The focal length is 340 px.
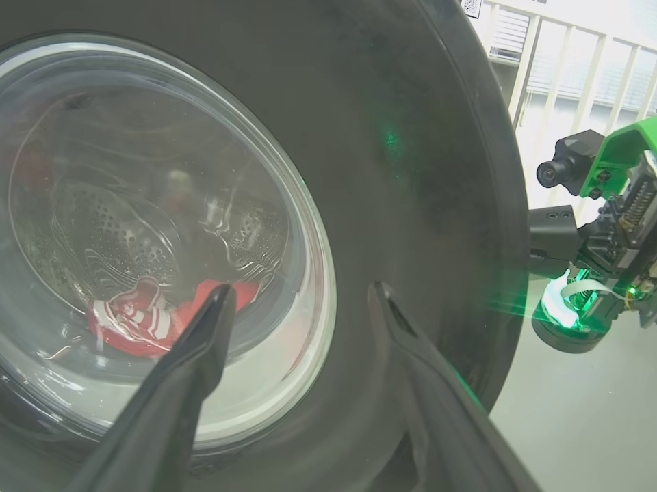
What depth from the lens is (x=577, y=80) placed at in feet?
4.95

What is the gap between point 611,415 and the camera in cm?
80.1

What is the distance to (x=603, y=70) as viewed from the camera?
150.5cm

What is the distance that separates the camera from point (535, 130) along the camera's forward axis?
1602 mm

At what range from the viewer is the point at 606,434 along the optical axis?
2.474 ft

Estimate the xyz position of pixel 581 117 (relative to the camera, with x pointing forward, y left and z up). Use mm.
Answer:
(1582, -1149, 583)

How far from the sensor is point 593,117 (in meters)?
1.62

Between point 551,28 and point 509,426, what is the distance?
148.4cm

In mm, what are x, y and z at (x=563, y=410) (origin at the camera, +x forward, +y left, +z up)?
(796, -562, -393)

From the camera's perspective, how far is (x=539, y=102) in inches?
60.63

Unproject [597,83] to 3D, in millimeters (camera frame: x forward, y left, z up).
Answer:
(1504, -1162, 708)

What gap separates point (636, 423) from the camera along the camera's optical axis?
2.613 feet

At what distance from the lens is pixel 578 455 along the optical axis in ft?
2.29
